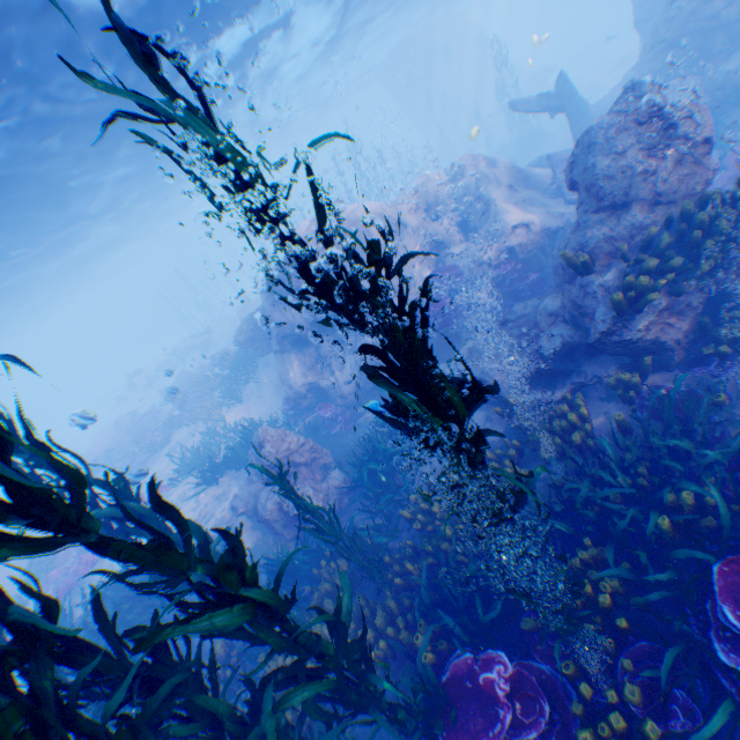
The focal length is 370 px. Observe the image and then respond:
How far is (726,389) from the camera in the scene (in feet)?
19.6

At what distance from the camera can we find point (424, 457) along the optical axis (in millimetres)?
9000

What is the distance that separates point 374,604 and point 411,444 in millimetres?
3778

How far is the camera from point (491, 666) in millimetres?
4578

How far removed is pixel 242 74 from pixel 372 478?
2180 cm

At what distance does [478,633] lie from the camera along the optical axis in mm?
5184

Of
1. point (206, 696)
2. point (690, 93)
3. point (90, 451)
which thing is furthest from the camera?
point (90, 451)

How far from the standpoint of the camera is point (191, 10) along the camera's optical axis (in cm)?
1205

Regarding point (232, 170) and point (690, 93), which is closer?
point (232, 170)

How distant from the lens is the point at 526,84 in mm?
40500

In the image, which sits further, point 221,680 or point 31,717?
point 221,680

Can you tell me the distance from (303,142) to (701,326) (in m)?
69.5

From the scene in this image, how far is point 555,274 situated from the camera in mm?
9156

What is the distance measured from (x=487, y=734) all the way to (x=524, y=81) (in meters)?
53.2

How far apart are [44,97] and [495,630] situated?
1775cm

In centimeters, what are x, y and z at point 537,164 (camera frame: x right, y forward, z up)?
(799, 1770, 982)

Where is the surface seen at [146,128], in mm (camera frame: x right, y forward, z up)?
(-10780, 17828, 11616)

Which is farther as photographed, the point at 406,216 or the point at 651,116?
the point at 406,216

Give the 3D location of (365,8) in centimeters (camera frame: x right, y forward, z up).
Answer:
(-25, 2270, 2217)

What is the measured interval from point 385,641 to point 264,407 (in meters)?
13.7

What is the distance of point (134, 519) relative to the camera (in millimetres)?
2545

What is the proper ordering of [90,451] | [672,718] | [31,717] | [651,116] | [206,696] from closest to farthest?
[31,717], [206,696], [672,718], [651,116], [90,451]

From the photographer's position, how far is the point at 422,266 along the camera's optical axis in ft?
43.6
